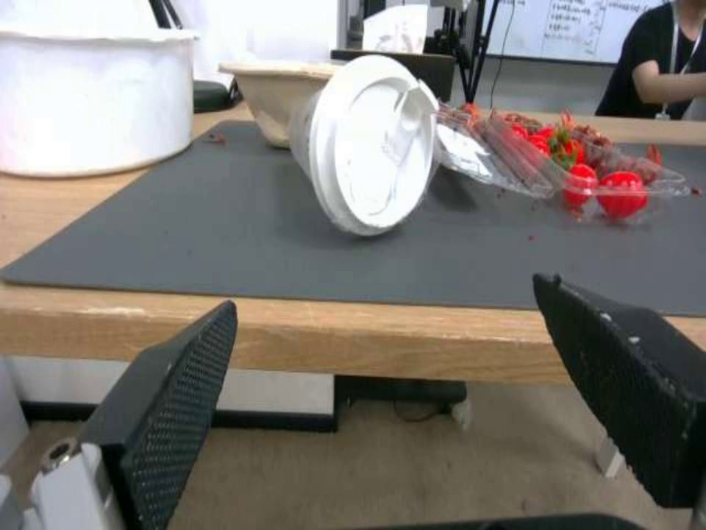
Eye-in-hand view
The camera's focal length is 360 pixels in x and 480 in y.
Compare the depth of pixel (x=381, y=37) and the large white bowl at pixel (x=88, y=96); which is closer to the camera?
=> the large white bowl at pixel (x=88, y=96)
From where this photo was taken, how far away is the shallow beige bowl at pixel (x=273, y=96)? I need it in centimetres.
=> Its depth is about 38.3 centimetres.
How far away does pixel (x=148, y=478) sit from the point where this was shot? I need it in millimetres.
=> About 72 millimetres.
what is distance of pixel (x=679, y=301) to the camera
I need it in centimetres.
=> Maybe 19.7 centimetres.
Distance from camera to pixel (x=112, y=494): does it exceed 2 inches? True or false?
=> True
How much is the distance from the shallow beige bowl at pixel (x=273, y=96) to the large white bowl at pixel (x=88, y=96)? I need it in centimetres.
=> About 16.5 centimetres apart.
